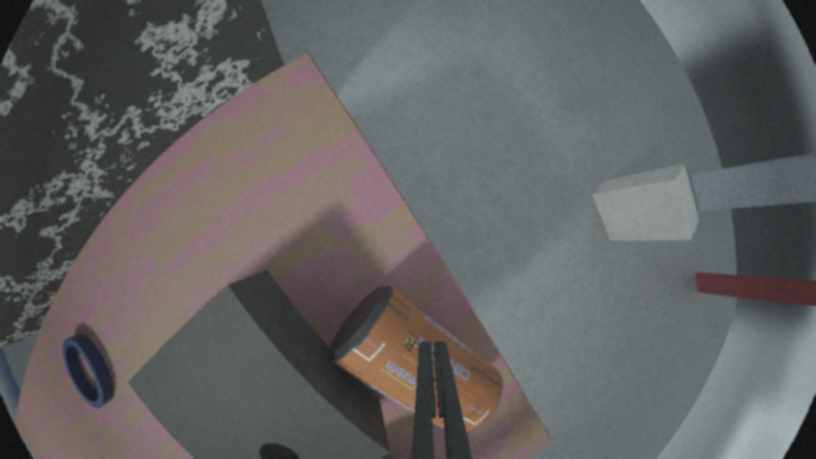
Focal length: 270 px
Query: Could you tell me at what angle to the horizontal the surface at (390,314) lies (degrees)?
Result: 42 deg
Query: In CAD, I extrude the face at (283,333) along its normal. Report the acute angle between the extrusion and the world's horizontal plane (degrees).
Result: 0 deg
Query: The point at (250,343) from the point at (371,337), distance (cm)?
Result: 7 cm
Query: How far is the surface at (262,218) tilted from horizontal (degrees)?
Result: 0 deg
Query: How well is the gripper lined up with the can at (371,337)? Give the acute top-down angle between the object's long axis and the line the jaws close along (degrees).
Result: 41 deg
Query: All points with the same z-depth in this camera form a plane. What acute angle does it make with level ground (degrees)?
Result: 11 deg
